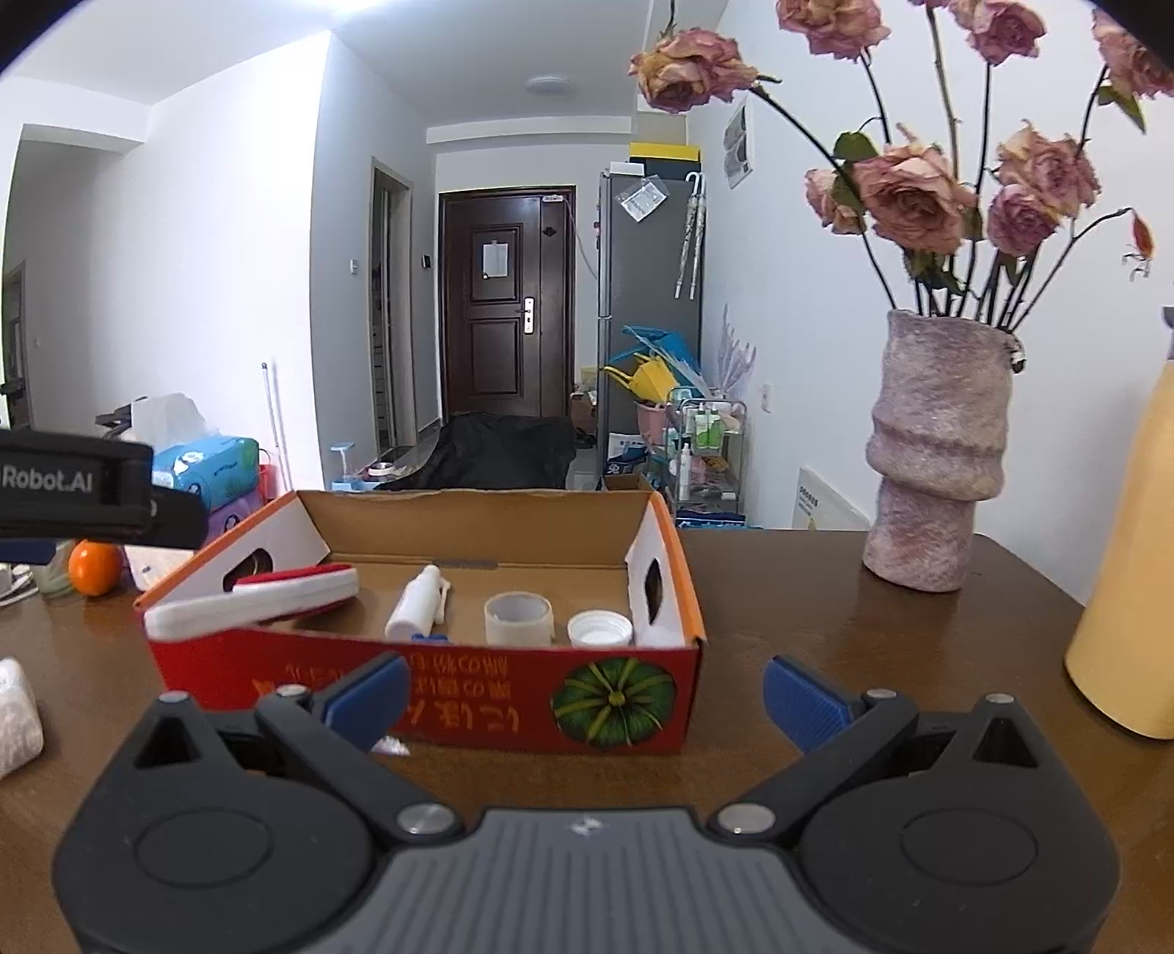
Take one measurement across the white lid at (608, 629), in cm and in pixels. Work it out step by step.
True size ~ 4.2 cm
Endpoints: (568, 629), (632, 629)
Apparent size = 632 - 568 = 64 px
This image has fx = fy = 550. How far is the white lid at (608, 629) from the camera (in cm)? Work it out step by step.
Distance = focal length * true size / apparent size = 550 * 4.2 / 64 = 36.1 cm
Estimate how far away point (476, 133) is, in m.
3.52
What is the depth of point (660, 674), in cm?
24.1
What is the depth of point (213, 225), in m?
2.06
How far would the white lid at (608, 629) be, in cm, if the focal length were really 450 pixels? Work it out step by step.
Distance = focal length * true size / apparent size = 450 * 4.2 / 64 = 29.5 cm
